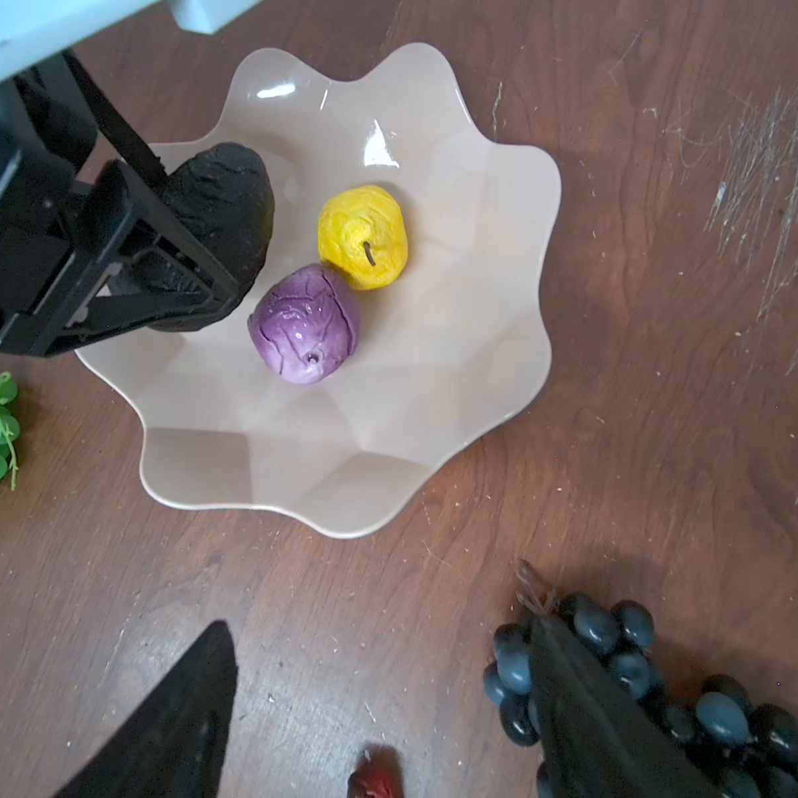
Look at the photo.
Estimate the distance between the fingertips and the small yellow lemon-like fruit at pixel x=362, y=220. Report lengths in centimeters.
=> 19.5
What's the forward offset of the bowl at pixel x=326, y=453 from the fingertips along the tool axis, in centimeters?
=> 13.7
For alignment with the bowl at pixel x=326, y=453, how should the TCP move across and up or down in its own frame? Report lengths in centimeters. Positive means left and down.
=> (2.7, 4.8)
